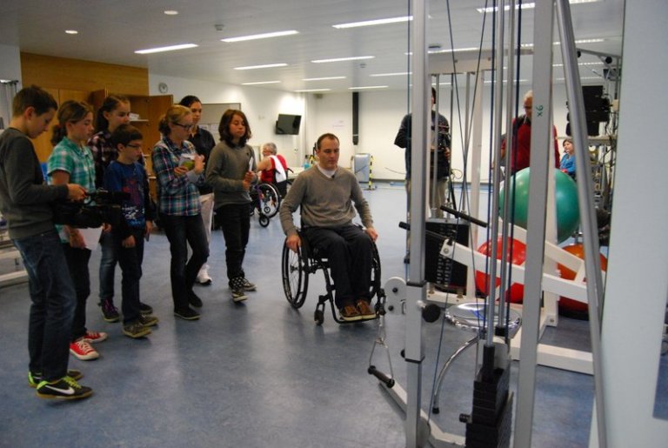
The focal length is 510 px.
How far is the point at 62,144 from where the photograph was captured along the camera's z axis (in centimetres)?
238

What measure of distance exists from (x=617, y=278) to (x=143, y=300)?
319 cm

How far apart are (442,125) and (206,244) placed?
1.89 metres

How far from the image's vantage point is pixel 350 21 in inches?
216

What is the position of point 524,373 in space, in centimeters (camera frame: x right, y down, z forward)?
(46, 36, 123)

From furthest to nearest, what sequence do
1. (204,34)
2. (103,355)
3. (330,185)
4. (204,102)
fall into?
(204,102), (204,34), (330,185), (103,355)

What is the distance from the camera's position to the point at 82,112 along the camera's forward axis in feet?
7.76

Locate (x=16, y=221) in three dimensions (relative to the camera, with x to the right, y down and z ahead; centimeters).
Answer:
(-125, -1, 201)

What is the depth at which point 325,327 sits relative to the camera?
309cm

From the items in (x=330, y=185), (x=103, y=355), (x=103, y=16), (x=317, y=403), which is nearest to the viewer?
(x=317, y=403)

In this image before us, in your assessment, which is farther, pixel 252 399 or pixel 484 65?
pixel 484 65

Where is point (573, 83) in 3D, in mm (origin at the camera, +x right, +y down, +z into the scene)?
(492, -289, 1044)

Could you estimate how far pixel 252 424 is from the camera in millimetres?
2033

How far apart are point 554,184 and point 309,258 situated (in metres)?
1.50

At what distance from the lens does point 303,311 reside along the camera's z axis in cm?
338

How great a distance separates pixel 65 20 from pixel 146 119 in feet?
11.4

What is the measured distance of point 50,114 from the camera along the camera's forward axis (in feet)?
6.71

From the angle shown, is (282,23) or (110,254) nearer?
(110,254)

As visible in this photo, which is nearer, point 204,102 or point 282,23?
point 282,23

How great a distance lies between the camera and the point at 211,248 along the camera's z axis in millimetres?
5320

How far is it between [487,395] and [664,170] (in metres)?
0.63

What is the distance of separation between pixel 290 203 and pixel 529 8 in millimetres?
3370

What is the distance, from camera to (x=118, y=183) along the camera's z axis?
108 inches
